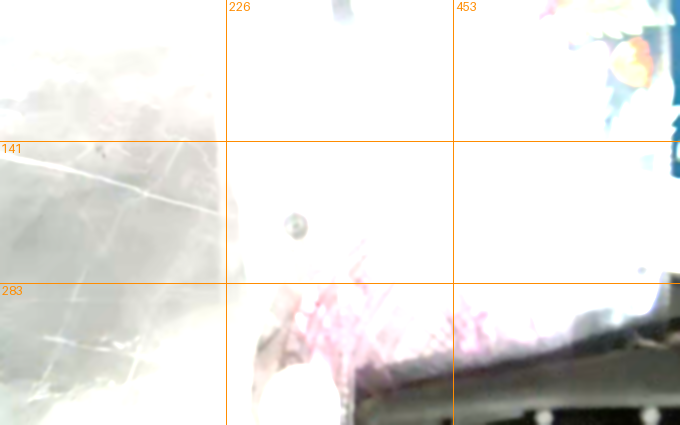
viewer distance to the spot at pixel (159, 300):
29.7 cm.
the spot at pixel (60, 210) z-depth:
29.1 cm.
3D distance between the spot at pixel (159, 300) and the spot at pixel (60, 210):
7.5 cm.
